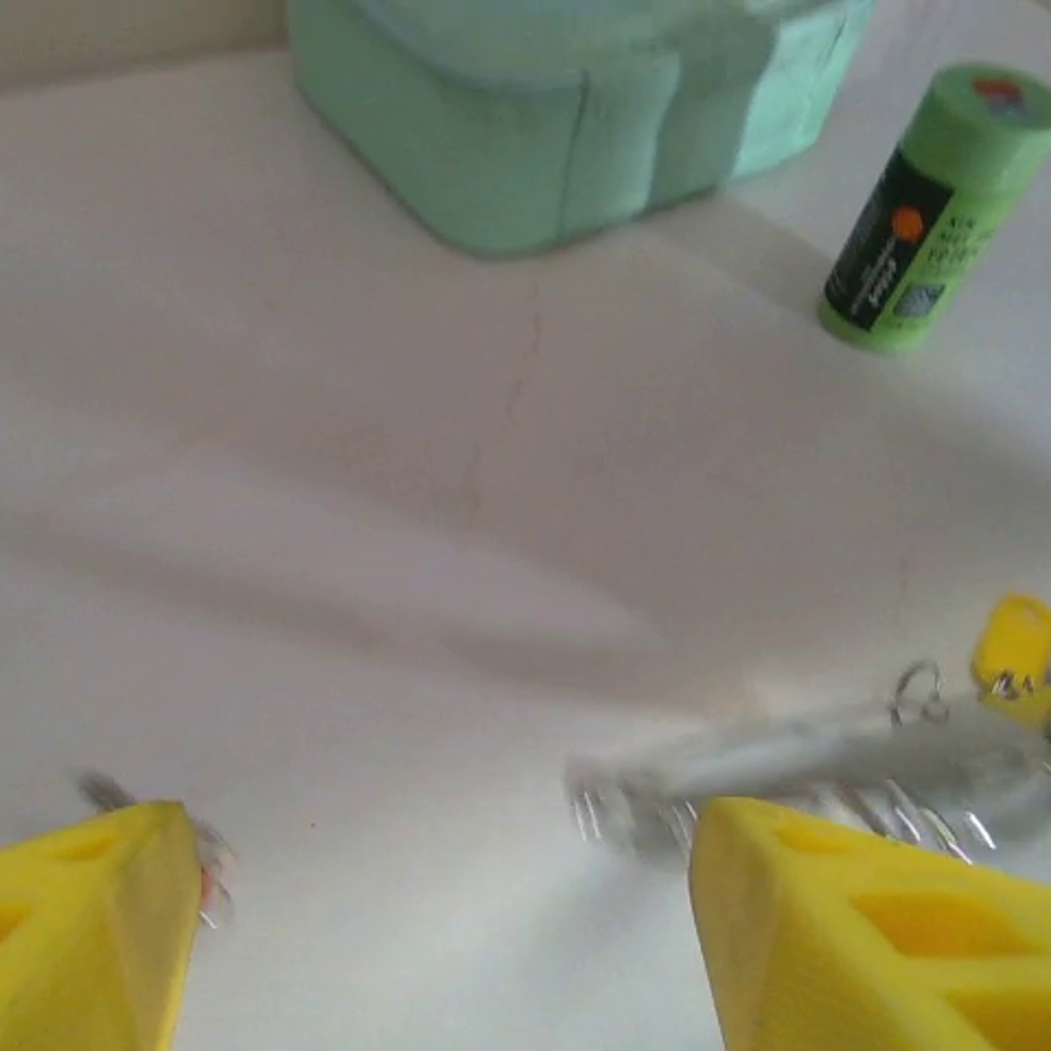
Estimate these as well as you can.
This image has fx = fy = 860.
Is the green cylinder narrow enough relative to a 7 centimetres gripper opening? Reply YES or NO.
YES.
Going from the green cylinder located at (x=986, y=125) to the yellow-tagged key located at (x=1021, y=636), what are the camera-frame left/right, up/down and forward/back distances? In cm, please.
Right 1.3 centimetres, then down 18.4 centimetres, then forward 0.1 centimetres.
